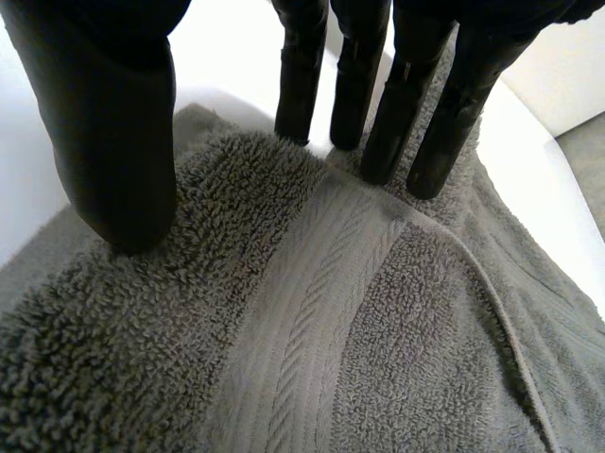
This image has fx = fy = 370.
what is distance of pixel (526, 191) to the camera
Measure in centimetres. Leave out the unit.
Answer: 43.4
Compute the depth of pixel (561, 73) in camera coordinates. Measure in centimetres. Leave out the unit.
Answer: 65.6
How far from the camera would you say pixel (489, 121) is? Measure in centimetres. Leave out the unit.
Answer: 46.5
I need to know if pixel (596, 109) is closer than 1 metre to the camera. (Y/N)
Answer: Y.
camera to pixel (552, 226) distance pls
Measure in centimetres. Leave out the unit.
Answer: 44.3
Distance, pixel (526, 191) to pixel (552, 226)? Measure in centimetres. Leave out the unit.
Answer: 5.8
